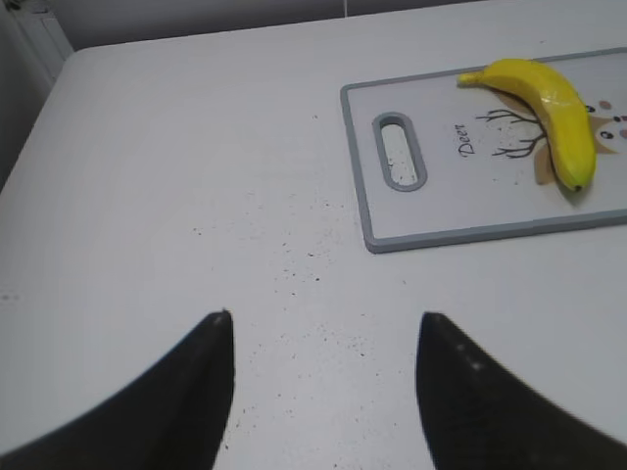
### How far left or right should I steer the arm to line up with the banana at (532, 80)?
Maybe 20.3 cm to the right.

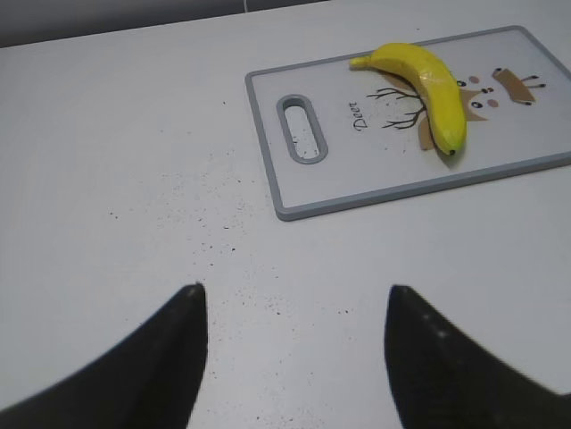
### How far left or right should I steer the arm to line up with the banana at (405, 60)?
Maybe 12.6 cm to the right.

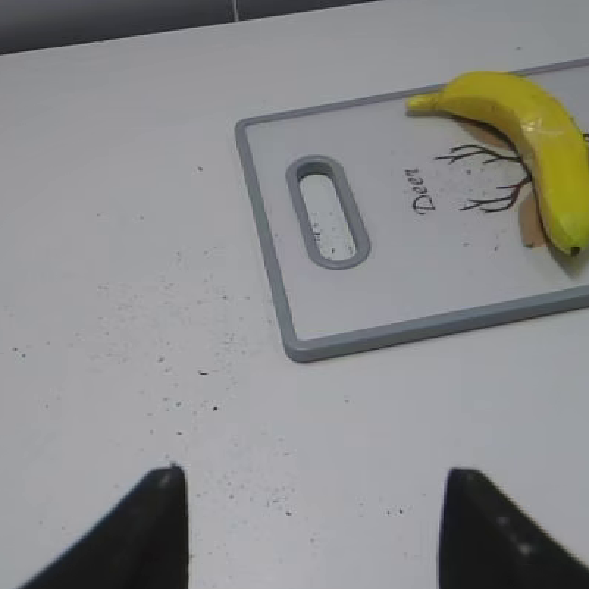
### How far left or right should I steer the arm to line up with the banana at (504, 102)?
Maybe 13.2 cm to the right.

